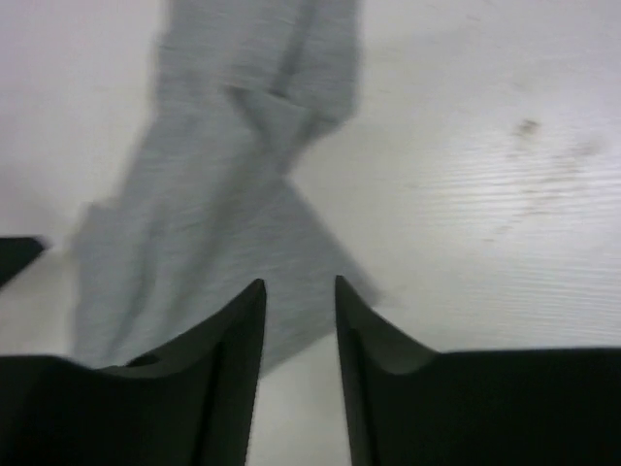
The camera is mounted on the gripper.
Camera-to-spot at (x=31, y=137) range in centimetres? 35.3 centimetres
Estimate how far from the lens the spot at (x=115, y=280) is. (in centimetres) 30.1 centimetres
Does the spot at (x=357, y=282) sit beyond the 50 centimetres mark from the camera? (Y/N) N
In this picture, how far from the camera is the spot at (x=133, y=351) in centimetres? 28.8 centimetres
